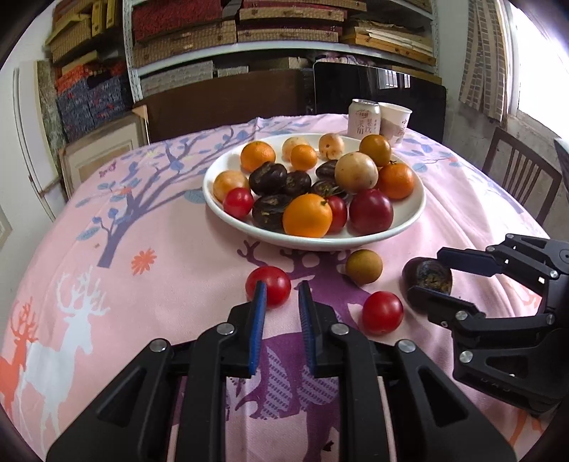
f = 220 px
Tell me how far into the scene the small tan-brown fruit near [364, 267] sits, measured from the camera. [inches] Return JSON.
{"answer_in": 5.9}
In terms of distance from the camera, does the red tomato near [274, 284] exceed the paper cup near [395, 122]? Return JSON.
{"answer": false}
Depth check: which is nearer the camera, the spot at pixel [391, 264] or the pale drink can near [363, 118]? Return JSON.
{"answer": "spot at pixel [391, 264]"}
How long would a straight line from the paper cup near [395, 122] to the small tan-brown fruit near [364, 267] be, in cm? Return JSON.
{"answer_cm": 34.8}
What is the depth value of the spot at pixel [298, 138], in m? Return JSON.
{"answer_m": 0.304}
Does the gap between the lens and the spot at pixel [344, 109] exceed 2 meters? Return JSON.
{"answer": false}
